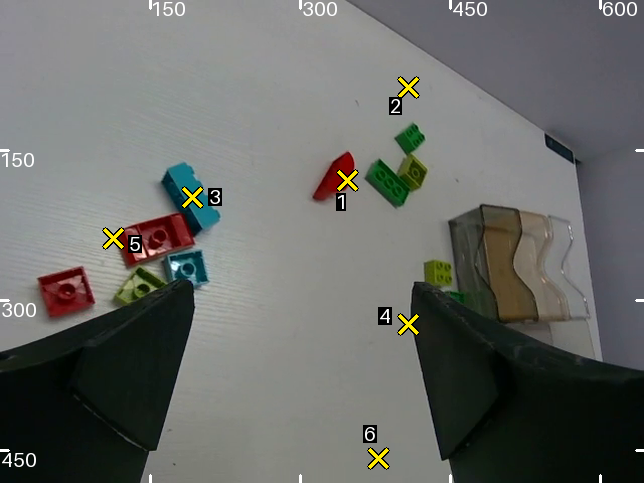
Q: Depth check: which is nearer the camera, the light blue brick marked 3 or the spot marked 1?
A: The light blue brick marked 3.
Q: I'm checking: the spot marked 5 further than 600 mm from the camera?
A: No.
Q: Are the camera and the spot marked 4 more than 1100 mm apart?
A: No.
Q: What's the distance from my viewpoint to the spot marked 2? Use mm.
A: ~612 mm.
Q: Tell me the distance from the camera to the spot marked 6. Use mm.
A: ~435 mm.
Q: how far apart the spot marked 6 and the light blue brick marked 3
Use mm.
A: ~342 mm.
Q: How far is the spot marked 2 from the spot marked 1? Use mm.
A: ~251 mm.
